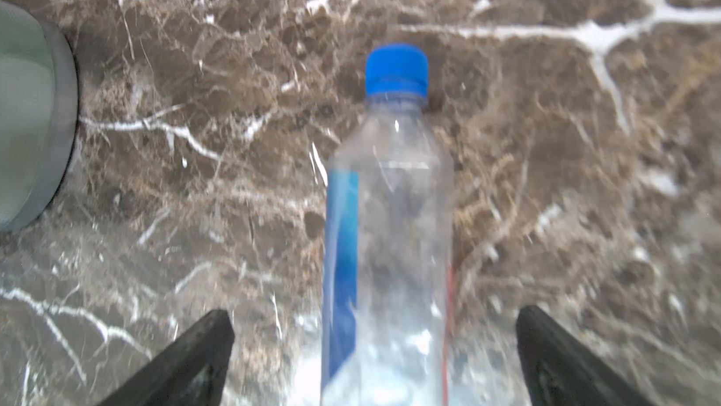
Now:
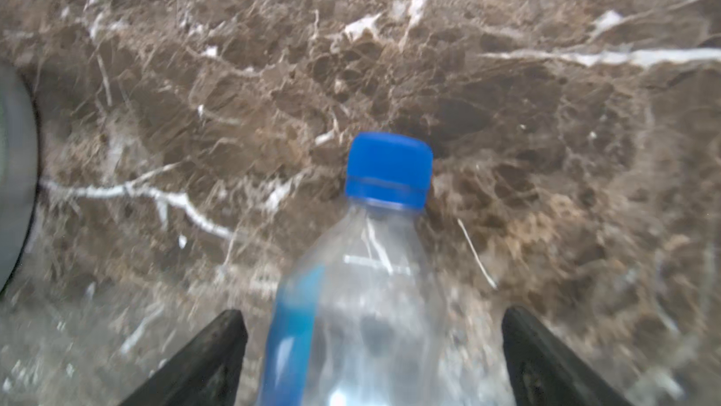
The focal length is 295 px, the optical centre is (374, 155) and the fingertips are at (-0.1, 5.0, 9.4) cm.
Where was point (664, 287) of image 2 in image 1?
[495, 189]
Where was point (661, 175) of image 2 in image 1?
[502, 114]
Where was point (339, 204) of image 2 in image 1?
[295, 134]
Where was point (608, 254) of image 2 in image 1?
[464, 168]
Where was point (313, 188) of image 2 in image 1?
[277, 123]
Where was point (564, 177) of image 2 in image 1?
[442, 115]
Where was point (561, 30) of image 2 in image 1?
[451, 11]
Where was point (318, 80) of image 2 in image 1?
[285, 43]
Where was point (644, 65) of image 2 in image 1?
[501, 37]
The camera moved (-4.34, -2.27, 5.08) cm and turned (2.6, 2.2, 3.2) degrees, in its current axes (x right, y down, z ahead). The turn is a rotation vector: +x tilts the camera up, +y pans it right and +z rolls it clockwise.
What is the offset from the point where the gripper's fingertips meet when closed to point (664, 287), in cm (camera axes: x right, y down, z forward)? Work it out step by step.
In image 1: (495, 189)
Lens distortion: small
Without the rotation = (495, 189) rotated by (-2.6, -2.2, -3.2) degrees = (485, 196)
Parallax in x = 485 − 664 = -179 px
Pixels from centre = 485 − 374 = 111 px
Depth = (focal length × move right − pixels from centre × move ahead) ÷ parallax = (295 × (-4.34) − 111 × 5.08) ÷ (-179) = (-1280.3 − 563.88) ÷ (-179) = -1844.18 ÷ (-179) = 10.3 cm
Right of the camera ≈ 10.2 cm
Down from the camera ≈ 4.3 cm
Offset = (right, down, depth) − fingertips = (10.2, 4.3, 10.3) − (-0.1, 5.0, 9.4) = (10.3, -0.7, 0.9) cm
If I closed now, would that point be between the fingertips? no
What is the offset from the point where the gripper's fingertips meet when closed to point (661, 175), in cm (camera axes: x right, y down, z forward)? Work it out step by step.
In image 1: (502, 114)
Lens distortion: small
Without the rotation = (502, 114) rotated by (-2.6, -2.2, -3.2) degrees = (486, 121)
Parallax in x = 486 − 661 = -175 px
Pixels from centre = 486 − 374 = 112 px
Depth = (focal length × move right − pixels from centre × move ahead) ÷ parallax = (295 × (-4.34) − 112 × 5.08) ÷ (-175) = (-1280.3 − 568.96) ÷ (-175) = -1849.26 ÷ (-175) = 10.6 cm
Right of the camera = (x − centre x) × depth ÷ focal length = (661 − 374) × 10.6 ÷ 295 = 10.3 cm
Down from the camera = (y − centre y) × depth ÷ focal length = (175 − 155) × 10.6 ÷ 295 = 0.7 cm
Offset = (right, down, depth) − fingertips = (10.3, 0.7, 10.6) − (-0.1, 5.0, 9.4) = (10.4, -4.3, 1.2) cm
If I closed now, would that point be between the fingertips? no
